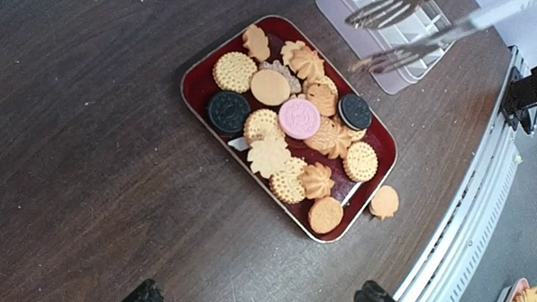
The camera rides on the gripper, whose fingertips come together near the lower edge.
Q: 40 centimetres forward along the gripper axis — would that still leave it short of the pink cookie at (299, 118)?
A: No
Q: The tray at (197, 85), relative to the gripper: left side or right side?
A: Left
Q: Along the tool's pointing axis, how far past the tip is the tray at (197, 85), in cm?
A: 24.8 centimetres
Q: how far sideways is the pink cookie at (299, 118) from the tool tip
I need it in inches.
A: 1.6 inches right
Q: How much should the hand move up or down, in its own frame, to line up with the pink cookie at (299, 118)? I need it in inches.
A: 0.8 inches down
